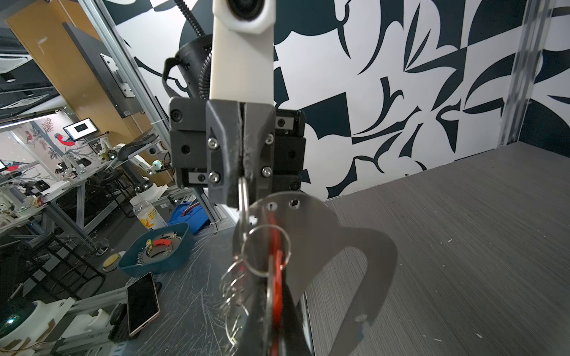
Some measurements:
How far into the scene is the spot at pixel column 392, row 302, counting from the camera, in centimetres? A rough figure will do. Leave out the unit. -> 38
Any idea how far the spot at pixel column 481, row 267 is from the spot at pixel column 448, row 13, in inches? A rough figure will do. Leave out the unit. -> 22
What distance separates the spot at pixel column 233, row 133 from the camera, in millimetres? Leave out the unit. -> 104
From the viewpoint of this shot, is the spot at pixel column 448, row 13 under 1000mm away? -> Yes.
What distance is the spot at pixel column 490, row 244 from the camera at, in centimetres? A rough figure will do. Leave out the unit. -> 40
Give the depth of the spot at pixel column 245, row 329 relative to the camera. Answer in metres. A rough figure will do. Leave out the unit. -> 0.07
